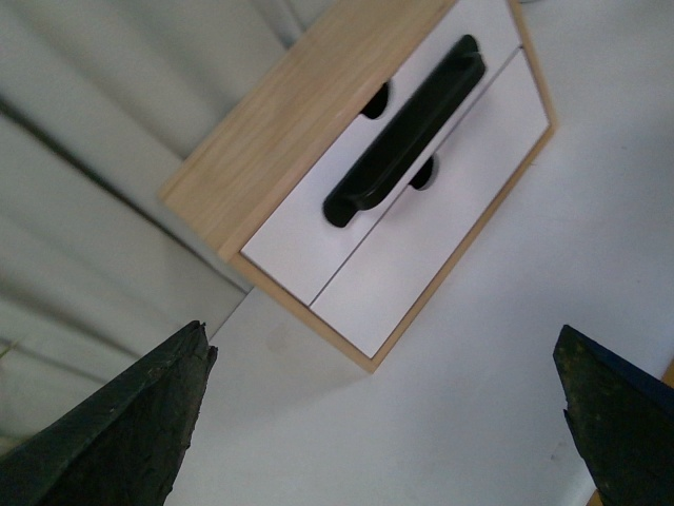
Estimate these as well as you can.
lateral offset of the drawer at pixel column 305, row 237 from the gripper fingers in inches? Reply in plain English.
1.3 inches left.
With 4 inches more along my pointing direction, would I still be short of the drawer at pixel column 305, row 237?
Yes.
